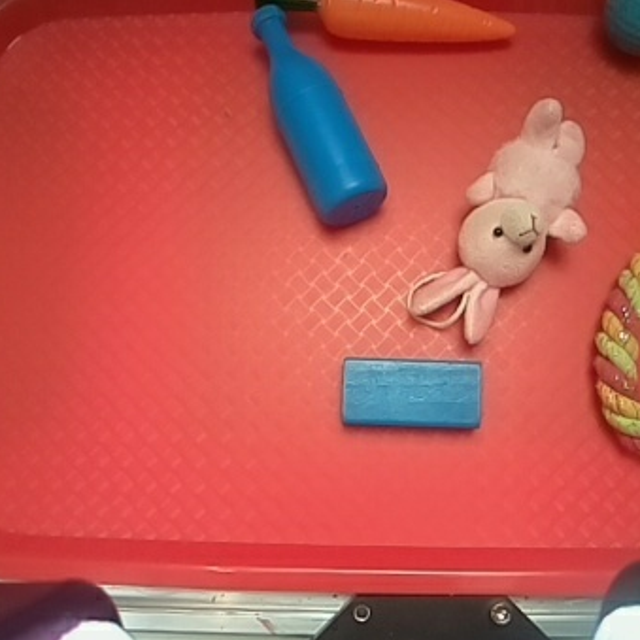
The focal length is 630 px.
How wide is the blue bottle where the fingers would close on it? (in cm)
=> 3.2 centimeters
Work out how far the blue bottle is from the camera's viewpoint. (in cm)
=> 27.8 centimeters
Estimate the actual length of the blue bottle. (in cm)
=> 11.3 centimeters
